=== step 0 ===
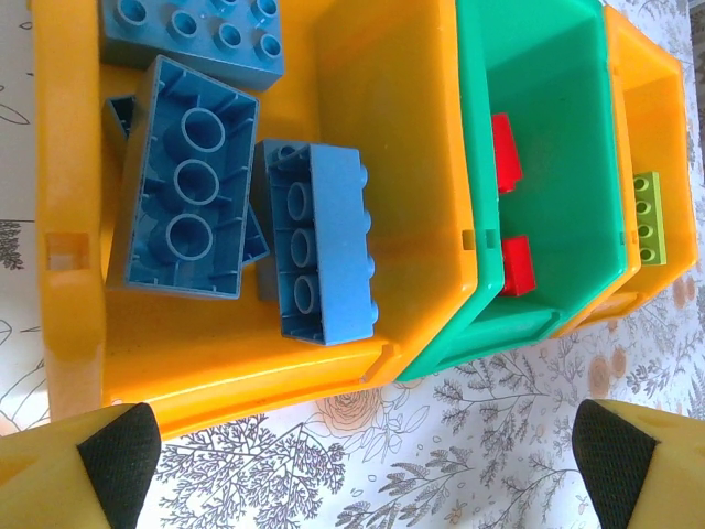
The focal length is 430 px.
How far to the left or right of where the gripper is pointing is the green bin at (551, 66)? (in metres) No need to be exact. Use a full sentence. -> Measured sideways from the fingers, the position of the green bin at (551, 66) is 0.11 m right.
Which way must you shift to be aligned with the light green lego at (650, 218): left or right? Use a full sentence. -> The side of the gripper that the light green lego at (650, 218) is on is the right.
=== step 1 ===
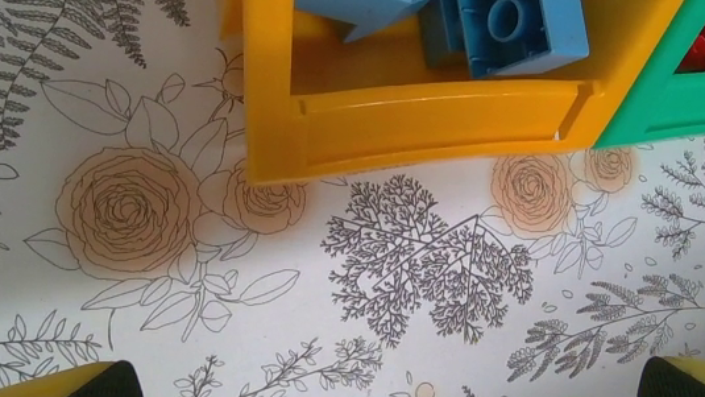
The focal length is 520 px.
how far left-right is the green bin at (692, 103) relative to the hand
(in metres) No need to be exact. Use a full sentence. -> For the fingers to line up with the green bin at (692, 103), the hand should shift 0.11 m right.
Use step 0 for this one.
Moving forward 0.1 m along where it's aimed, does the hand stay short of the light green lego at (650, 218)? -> yes
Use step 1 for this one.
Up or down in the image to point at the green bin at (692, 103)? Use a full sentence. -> To point right at the green bin at (692, 103), the image-frame shift for the gripper is up.
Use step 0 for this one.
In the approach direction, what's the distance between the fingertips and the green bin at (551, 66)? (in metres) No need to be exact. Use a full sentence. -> The forward distance from the fingertips along the gripper's pointing direction to the green bin at (551, 66) is 0.19 m.
